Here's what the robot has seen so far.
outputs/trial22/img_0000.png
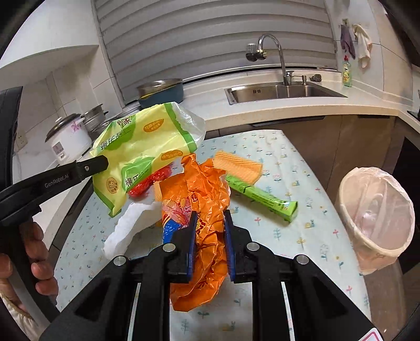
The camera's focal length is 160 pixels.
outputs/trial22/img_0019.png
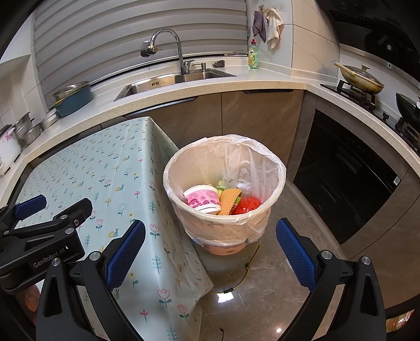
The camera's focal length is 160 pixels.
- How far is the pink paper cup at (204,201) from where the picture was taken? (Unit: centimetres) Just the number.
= 37
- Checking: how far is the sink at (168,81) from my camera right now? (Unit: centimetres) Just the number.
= 89
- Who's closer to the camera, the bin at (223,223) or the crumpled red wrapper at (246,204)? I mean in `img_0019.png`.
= bin
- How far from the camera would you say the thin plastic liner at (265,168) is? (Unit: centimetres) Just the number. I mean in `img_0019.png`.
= 38
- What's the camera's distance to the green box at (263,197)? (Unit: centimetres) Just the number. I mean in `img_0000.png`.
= 23
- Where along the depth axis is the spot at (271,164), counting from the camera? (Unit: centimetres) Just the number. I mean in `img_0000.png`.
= 35
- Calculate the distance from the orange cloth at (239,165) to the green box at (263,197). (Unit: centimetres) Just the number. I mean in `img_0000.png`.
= 14
